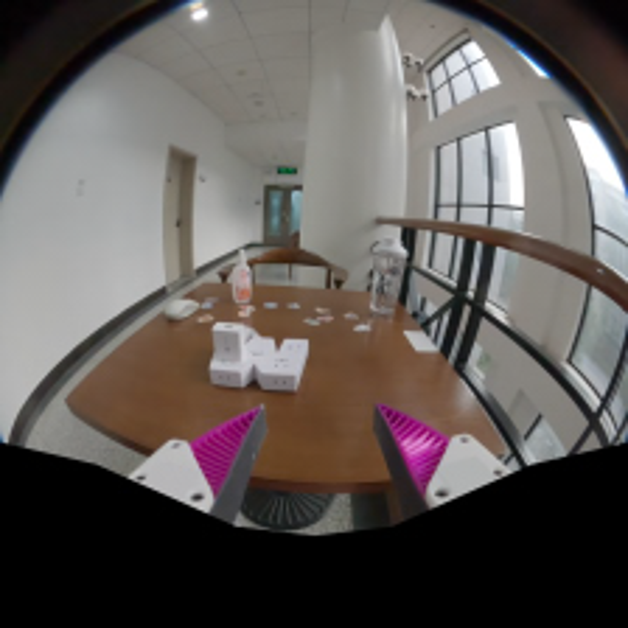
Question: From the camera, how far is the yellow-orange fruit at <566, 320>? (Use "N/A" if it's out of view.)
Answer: N/A

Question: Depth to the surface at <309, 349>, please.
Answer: 0.47 m

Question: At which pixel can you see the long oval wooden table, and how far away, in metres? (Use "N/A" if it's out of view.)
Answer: <337, 407>, 0.32 m

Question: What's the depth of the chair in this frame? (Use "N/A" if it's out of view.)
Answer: 1.13 m

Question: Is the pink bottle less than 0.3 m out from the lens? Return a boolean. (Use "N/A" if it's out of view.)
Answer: false

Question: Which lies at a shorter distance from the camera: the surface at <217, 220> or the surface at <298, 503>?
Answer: the surface at <298, 503>

